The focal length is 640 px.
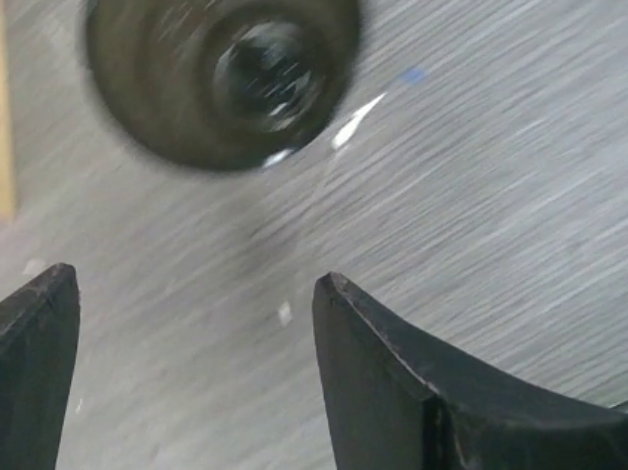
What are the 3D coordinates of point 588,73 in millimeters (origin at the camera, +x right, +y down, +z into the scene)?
(106, -64, 270)

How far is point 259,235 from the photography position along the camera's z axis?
0.939 feet

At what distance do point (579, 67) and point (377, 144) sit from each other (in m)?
0.083

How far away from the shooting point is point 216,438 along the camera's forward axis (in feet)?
0.966

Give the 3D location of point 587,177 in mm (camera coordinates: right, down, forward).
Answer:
(106, -23, 272)

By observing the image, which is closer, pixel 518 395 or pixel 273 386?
pixel 518 395

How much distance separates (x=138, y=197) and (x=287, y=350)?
0.318 feet

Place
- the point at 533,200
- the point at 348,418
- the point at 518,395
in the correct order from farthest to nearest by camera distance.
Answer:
the point at 533,200 → the point at 348,418 → the point at 518,395

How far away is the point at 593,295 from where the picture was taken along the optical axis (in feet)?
0.904

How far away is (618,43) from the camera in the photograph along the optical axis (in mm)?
268

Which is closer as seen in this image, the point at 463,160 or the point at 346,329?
the point at 346,329

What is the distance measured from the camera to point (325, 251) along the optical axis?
28.4 cm

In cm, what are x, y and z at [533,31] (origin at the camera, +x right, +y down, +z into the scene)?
(8.6, -8.2, 27.0)

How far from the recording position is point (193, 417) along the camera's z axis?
295 mm

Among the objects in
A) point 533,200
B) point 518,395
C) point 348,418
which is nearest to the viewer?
point 518,395

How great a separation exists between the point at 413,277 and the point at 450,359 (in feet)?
0.600

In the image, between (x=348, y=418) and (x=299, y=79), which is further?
(x=299, y=79)

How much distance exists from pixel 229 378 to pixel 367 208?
0.323 feet

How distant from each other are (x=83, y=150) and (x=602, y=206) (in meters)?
0.223

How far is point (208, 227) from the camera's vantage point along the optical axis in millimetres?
288

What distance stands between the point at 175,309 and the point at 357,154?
4.22 inches

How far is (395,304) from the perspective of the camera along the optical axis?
28.3cm

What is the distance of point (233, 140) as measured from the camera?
280 mm
